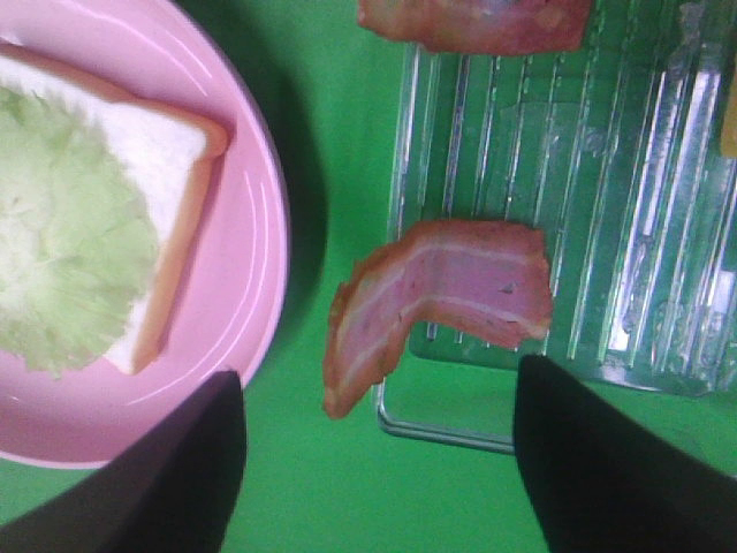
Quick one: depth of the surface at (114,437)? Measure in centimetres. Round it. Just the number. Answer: 25
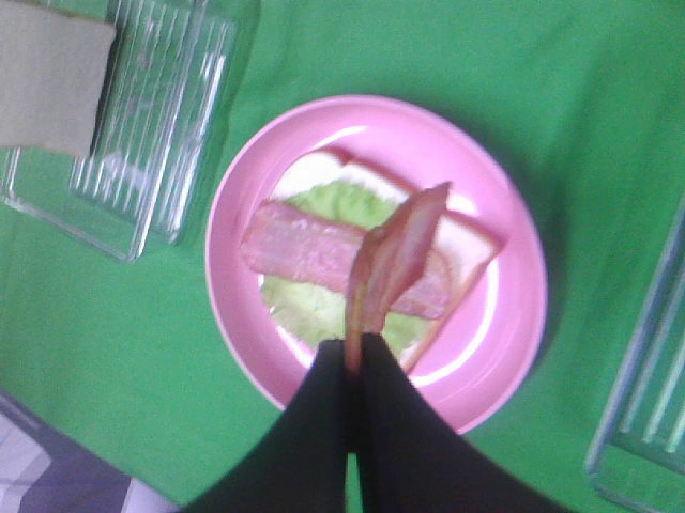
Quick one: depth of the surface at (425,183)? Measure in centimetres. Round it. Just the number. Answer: 31
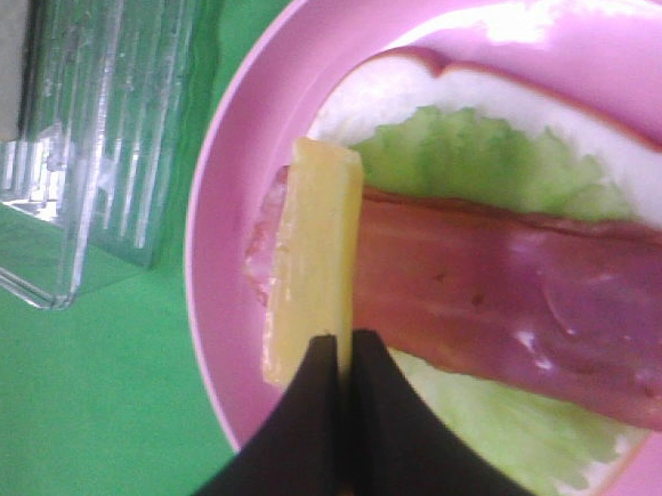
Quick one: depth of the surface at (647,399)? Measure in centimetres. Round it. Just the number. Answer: 14
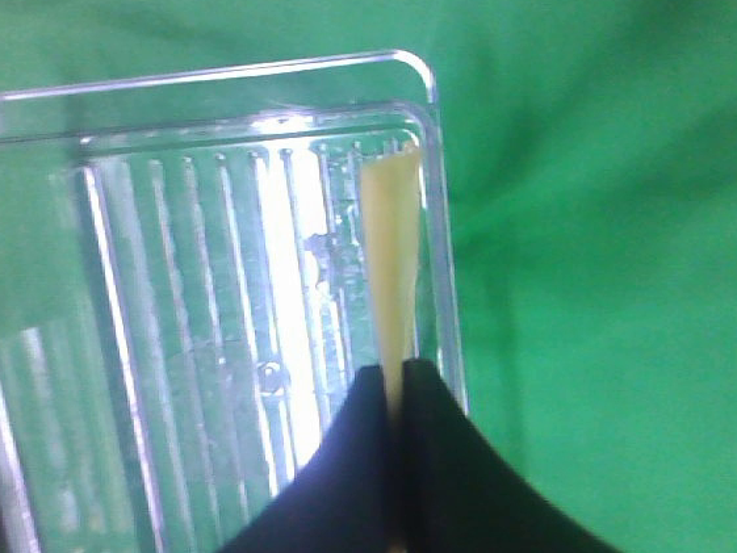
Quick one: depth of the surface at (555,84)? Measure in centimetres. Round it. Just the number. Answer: 19
